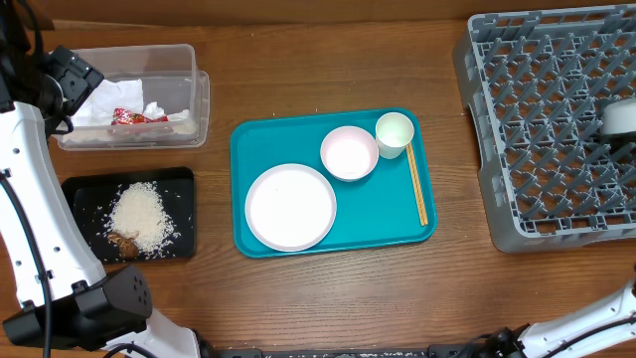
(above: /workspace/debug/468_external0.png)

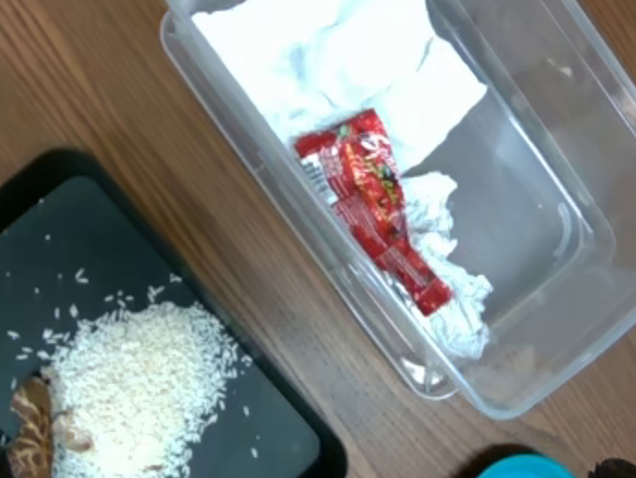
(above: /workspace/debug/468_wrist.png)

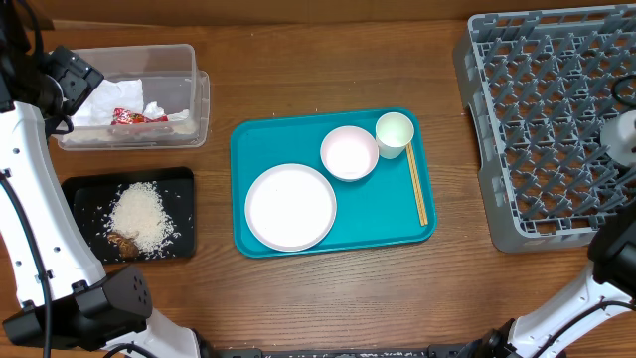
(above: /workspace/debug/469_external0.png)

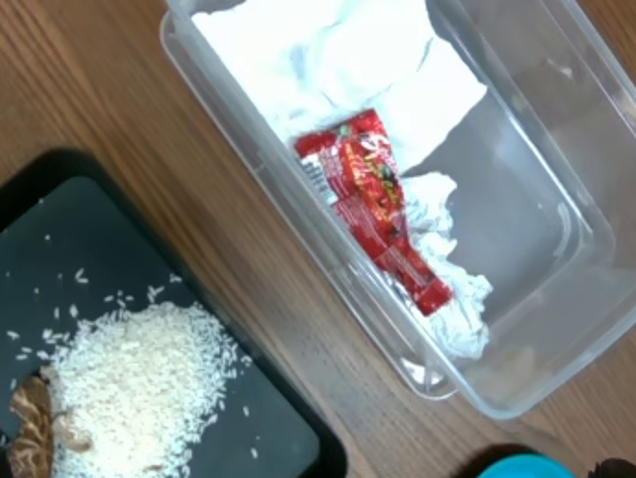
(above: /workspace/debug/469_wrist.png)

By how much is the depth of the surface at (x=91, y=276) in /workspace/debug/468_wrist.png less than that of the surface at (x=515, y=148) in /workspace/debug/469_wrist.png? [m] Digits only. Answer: 0.062
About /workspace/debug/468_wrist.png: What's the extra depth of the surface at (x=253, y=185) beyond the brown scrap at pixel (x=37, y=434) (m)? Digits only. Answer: 0.058
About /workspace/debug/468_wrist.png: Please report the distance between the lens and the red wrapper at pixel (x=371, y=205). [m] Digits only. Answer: 0.384
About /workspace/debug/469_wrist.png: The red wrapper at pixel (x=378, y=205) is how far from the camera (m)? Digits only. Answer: 0.385
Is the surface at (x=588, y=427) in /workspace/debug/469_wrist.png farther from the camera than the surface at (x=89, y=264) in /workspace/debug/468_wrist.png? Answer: yes
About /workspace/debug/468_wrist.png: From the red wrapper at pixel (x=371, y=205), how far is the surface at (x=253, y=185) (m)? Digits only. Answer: 0.083
